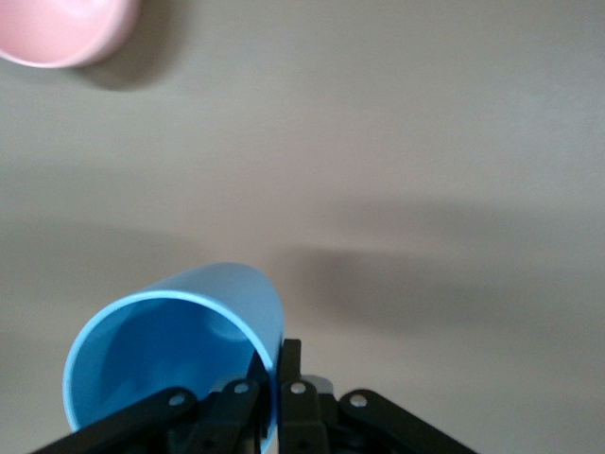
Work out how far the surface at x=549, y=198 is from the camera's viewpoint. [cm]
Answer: 32.2 cm
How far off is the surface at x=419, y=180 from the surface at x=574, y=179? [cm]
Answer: 13.5 cm
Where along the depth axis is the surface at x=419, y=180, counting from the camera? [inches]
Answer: 12.7 in
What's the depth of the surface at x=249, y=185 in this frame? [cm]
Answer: 33.3 cm
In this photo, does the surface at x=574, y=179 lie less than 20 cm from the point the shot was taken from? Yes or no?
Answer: no
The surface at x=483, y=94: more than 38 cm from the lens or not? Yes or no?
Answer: no
